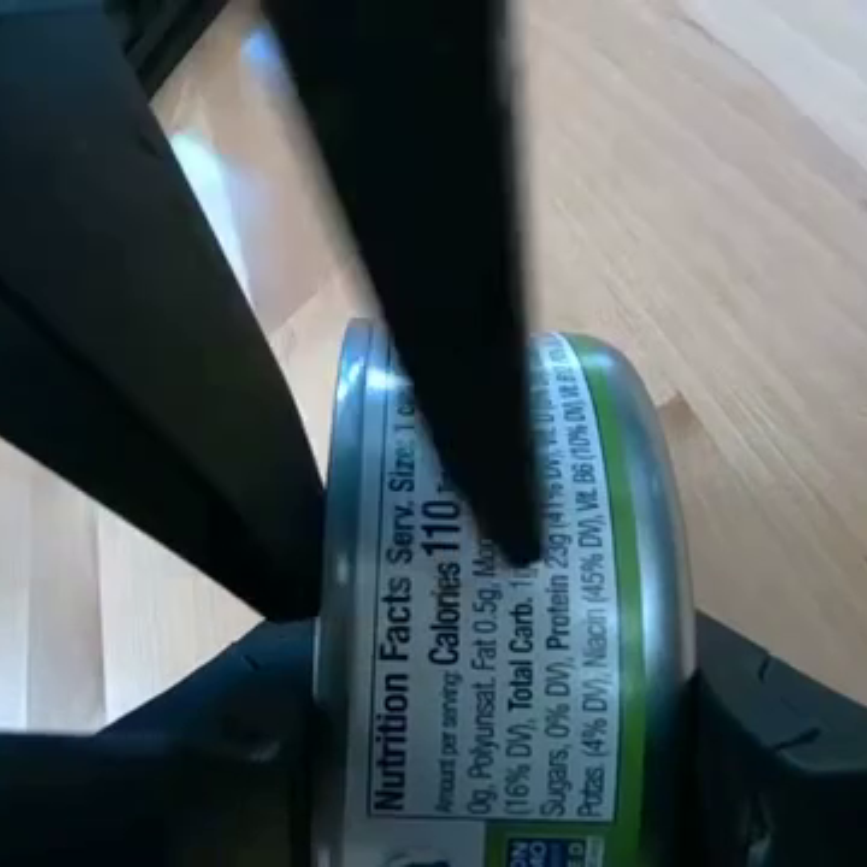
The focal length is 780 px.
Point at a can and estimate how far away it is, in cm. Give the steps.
Pixel: (504, 673)
Endpoints: (323, 593), (687, 593)
Size in the image = 687 - 323 = 364 px
True size ≈ 3.1 cm
Distance from the camera = focal length × true size / size in the image = 780 × 3.1 / 364 = 6.6 cm
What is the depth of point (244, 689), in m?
0.065
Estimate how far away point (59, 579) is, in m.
0.282
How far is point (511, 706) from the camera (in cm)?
6.2
